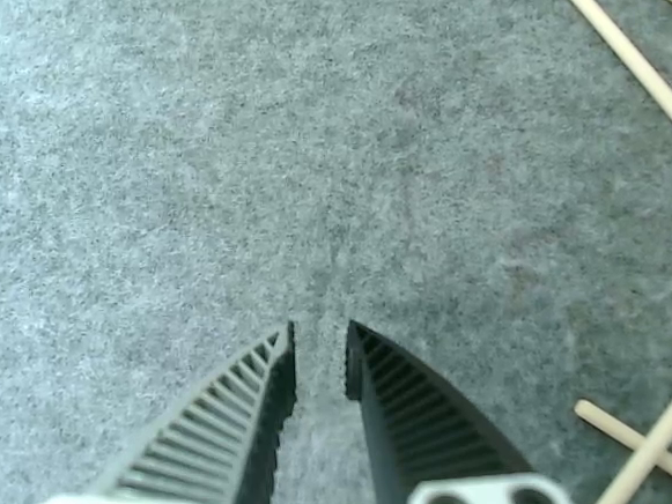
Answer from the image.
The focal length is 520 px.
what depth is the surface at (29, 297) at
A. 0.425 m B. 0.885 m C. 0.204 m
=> C. 0.204 m
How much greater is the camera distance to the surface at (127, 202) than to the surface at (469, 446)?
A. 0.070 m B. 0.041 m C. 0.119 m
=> C. 0.119 m
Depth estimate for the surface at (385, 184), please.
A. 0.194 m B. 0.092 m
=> A. 0.194 m
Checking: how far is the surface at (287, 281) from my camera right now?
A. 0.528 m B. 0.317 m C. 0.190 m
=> C. 0.190 m
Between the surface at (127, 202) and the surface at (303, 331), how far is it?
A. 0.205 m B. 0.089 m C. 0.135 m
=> B. 0.089 m
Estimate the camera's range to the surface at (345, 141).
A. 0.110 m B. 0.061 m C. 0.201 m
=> C. 0.201 m
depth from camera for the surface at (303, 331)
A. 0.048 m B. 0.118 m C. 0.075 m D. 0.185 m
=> D. 0.185 m
